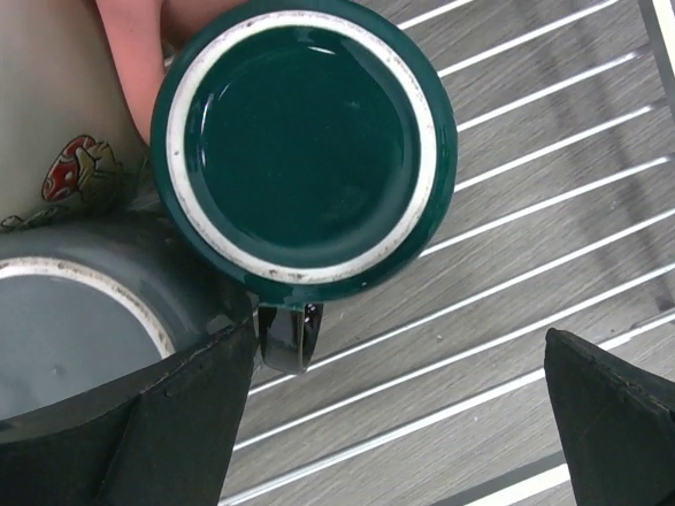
**Question:** Which way would a fan aimed from the cream mushroom cup at (10, 115) at the dark teal cup at (303, 138) push the air, left or right as seen by the camera?
**Answer:** right

**Question:** If the dark teal cup at (303, 138) is tapped gently on its left side as the camera sees it, so it shifts a bit, are the cream mushroom cup at (10, 115) and the dark teal cup at (303, 138) closer together or further apart afterwards?
**Answer:** further apart

**Question:** Sorting by position in the frame with the highest in the image listed first, which of the grey cup at (23, 334) or the dark teal cup at (303, 138) comes first?
**Answer:** the dark teal cup

**Question:** Cropping in from just one edge, from which edge, bottom or top, would the cream mushroom cup at (10, 115) survive longer than the grey cup at (23, 334)?
**Answer:** bottom

**Question:** In photo terms, if a rope tied to the grey cup at (23, 334) is pulled leftwards, does the grey cup at (23, 334) move away from the centre or toward the centre?
**Answer:** away from the centre

